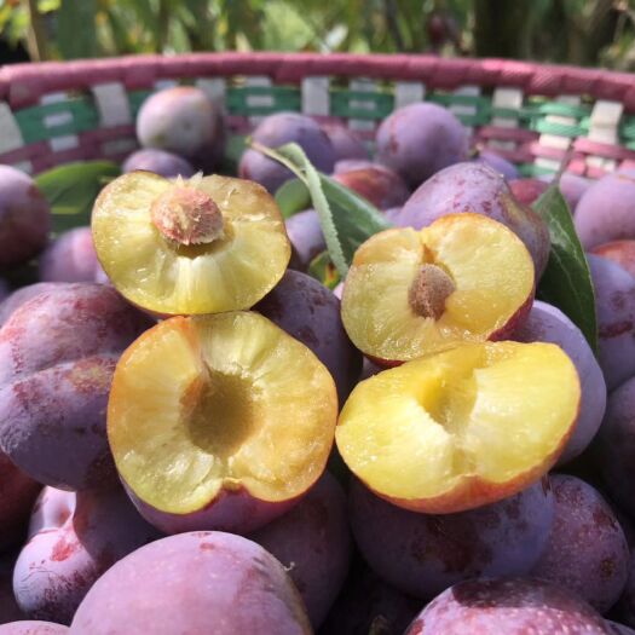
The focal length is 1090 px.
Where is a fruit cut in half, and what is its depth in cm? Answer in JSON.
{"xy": [461, 425], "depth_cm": 20.3}
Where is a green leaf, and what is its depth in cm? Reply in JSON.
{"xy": [566, 266], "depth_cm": 27.1}
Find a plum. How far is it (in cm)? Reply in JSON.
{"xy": [194, 592], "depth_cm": 18.3}
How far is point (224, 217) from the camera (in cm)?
23.8
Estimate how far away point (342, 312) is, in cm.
23.2
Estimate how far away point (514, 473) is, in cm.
19.3
